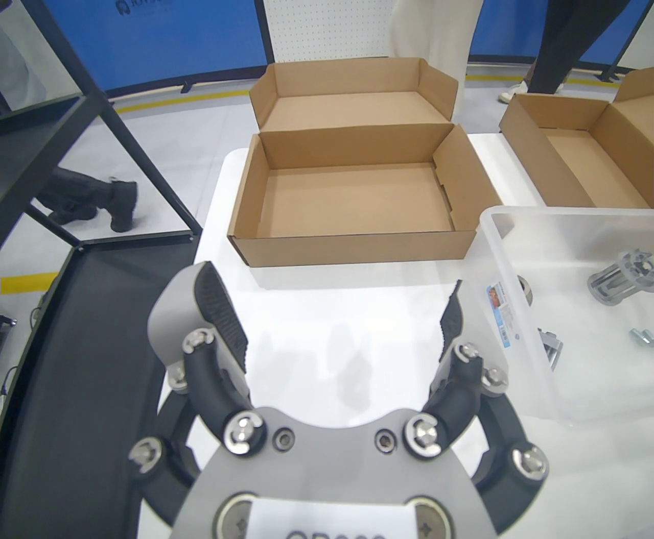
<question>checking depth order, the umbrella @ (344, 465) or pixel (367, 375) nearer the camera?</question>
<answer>Can't see any umbrella.</answer>
<question>At which pixel can you see any bin, and how far away, in mm?</question>
<answer>(497, 255), 219 mm</answer>
<question>Find the tabletop. Give the pixel, then the depth in mm.</question>
<answer>(332, 337), 278 mm</answer>
<question>Depth to pixel (567, 383), please. Use mm. Roughly is fine.</question>
<answer>About 244 mm.</answer>
<question>distance camera pixel (413, 138)
Use mm. Roughly is fine.</question>
<answer>About 391 mm.</answer>
